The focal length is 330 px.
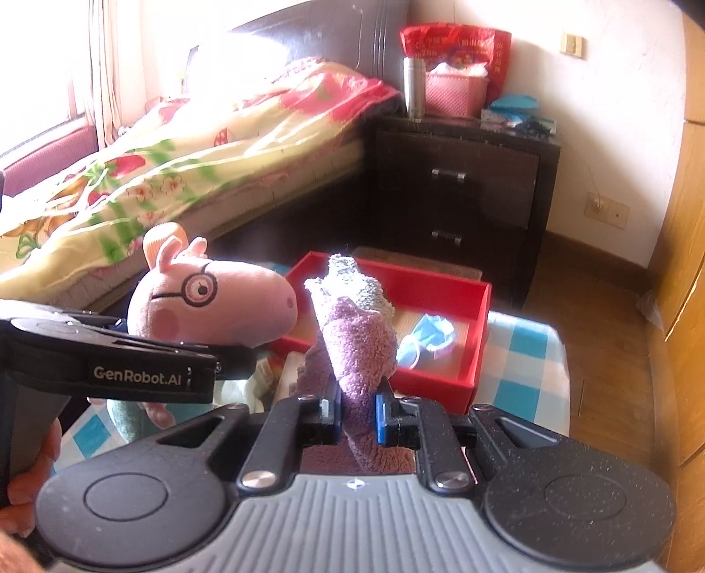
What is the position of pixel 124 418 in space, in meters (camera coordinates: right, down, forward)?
(-0.130, 0.063, 0.144)

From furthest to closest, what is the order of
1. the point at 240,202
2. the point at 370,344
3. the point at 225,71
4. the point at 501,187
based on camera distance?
1. the point at 225,71
2. the point at 501,187
3. the point at 240,202
4. the point at 370,344

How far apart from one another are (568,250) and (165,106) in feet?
5.902

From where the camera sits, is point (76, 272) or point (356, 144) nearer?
point (76, 272)

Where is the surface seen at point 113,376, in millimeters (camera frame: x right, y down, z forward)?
(-75, 22, 80)

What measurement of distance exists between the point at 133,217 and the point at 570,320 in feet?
3.536

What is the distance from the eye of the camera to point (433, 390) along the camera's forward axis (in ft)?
1.023

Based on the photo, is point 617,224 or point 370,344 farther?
point 617,224

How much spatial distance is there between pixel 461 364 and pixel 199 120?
1198mm

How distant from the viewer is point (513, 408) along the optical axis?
334 millimetres

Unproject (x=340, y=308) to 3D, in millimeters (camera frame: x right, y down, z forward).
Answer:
(-6, 1, 126)

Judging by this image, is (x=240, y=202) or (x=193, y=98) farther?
(x=193, y=98)

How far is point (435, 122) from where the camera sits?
2.363ft

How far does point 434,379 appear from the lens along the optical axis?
30.3 cm

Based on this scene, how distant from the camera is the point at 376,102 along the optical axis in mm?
790

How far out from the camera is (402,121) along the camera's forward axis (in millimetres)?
765

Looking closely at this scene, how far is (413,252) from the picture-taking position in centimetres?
97.6

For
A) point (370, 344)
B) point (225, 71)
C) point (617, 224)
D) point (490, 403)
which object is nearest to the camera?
point (370, 344)

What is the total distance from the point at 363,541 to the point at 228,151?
758 mm

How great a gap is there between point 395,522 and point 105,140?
9.676 feet

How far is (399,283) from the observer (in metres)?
0.469

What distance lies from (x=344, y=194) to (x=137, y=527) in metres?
0.911

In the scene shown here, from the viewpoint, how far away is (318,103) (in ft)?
2.682
